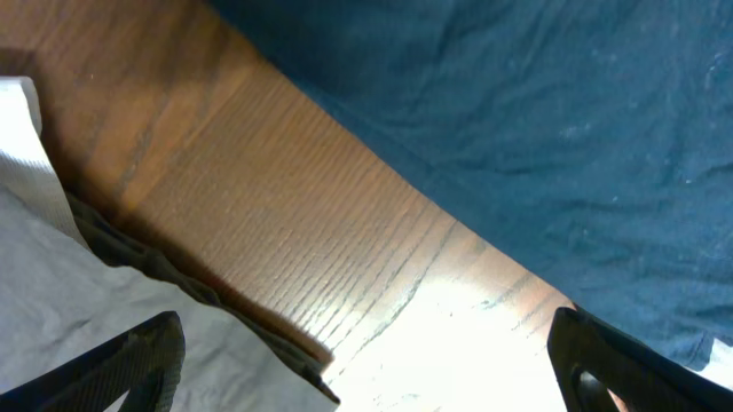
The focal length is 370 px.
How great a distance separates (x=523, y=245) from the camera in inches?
9.11

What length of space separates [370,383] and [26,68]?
0.269 meters

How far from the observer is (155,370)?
0.280 feet

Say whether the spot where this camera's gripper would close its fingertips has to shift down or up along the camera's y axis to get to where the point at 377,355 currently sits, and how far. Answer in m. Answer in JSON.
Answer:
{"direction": "down", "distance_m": 0.064}

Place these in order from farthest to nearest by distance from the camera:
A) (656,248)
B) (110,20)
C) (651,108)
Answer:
(656,248), (651,108), (110,20)

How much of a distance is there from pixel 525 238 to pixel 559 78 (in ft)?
0.313

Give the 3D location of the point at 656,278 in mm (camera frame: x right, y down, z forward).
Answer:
(191, 48, 239)

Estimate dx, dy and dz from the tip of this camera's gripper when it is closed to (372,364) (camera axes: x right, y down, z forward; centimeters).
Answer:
(0.7, 7.0, 14.9)

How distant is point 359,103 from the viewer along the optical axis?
207mm

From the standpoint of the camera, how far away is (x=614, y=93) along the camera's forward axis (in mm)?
211

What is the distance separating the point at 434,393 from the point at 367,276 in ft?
0.321

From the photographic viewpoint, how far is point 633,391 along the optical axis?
0.209 ft

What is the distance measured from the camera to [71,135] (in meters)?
0.201

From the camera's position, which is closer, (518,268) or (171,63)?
(171,63)

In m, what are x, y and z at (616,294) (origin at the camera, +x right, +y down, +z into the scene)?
(0.165, 0.059, 0.239)

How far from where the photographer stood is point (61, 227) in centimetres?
20.8

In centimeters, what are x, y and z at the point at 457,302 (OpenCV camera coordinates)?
(6.2, 6.4, 24.3)

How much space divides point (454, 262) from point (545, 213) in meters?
0.063

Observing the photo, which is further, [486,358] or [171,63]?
[486,358]

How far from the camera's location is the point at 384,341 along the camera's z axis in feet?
0.793

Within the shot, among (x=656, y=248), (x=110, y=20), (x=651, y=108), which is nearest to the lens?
(x=110, y=20)

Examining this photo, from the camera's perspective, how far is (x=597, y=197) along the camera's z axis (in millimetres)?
225

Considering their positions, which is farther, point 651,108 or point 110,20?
point 651,108

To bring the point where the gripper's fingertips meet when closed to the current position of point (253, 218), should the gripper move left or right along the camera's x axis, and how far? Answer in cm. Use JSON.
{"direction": "left", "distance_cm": 6.4}

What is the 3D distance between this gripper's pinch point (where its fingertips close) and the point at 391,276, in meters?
0.142

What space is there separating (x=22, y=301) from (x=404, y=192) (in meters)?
0.231

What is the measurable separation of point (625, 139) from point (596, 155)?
0.020 m
